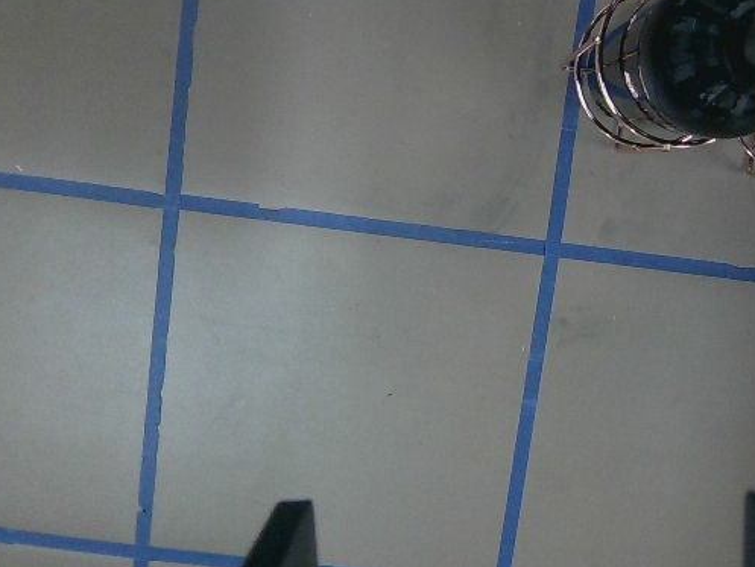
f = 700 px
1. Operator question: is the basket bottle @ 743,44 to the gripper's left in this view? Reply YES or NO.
NO
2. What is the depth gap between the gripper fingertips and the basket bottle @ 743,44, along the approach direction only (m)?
Estimated 0.102 m.
